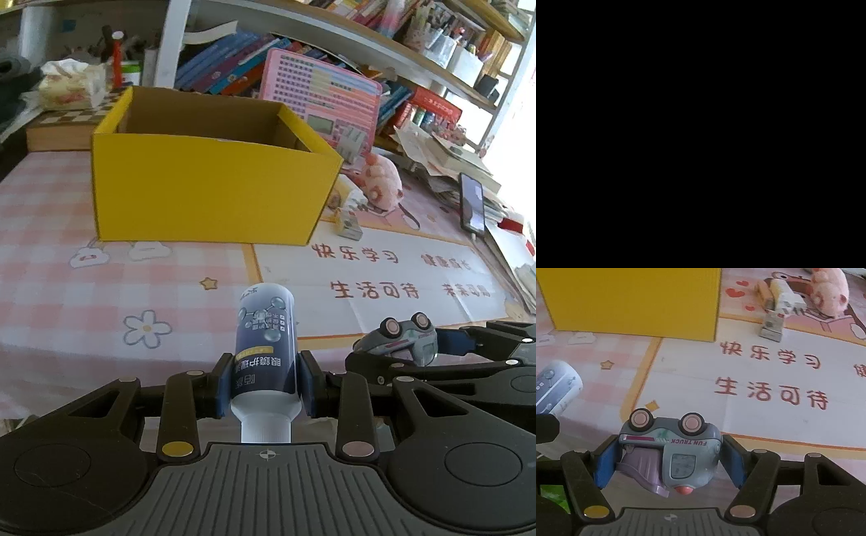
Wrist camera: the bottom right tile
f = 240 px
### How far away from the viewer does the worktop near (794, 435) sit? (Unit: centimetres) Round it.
Measured from the camera, the worktop near (794, 435) is 24 cm away.

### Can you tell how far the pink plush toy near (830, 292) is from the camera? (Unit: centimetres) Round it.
From the viewpoint of this photo, the pink plush toy near (830, 292) is 34 cm away.

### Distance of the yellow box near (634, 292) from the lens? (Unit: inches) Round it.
Seen from the camera, the yellow box near (634, 292) lies at a depth of 10 in.

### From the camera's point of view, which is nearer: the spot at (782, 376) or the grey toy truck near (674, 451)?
The nearer to the camera, of the spot at (782, 376) and the grey toy truck near (674, 451), is the grey toy truck near (674, 451).

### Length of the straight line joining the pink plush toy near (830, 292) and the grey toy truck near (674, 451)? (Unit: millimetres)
The real-world distance between the pink plush toy near (830, 292) and the grey toy truck near (674, 451) is approximately 377 mm.

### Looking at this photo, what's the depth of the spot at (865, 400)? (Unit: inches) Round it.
From the viewpoint of this photo, the spot at (865, 400) is 11 in away.

